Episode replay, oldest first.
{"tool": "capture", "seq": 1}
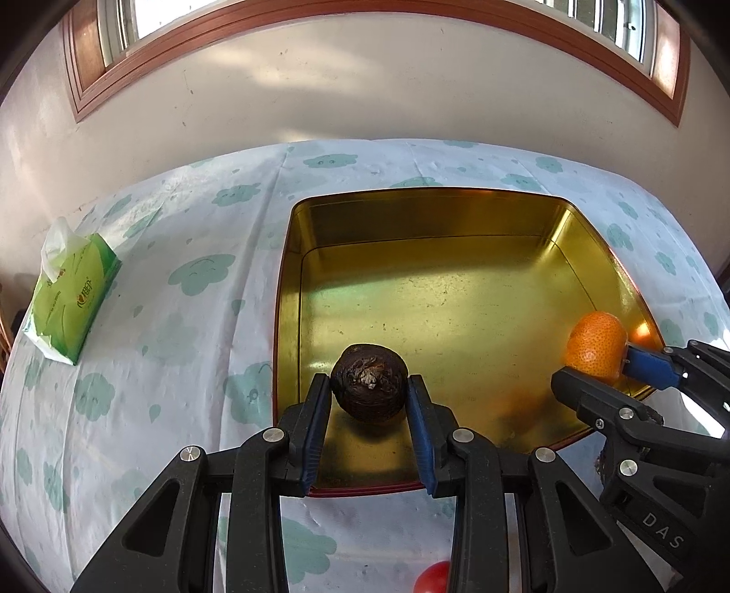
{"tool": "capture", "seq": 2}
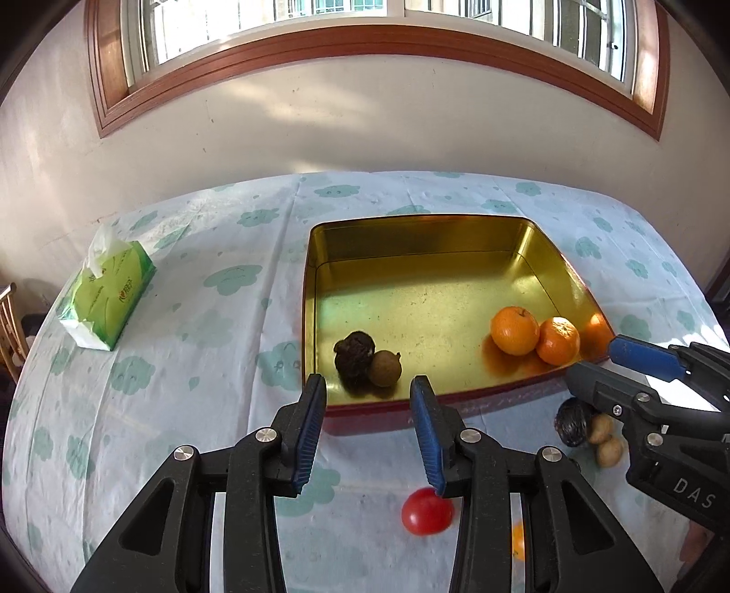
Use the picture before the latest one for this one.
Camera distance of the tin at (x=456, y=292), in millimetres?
~193 mm
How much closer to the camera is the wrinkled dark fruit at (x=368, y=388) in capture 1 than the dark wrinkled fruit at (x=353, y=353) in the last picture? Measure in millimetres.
73 mm
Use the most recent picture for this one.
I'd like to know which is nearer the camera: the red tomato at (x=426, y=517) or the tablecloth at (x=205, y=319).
the red tomato
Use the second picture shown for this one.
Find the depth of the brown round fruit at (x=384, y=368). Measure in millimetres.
~187 mm
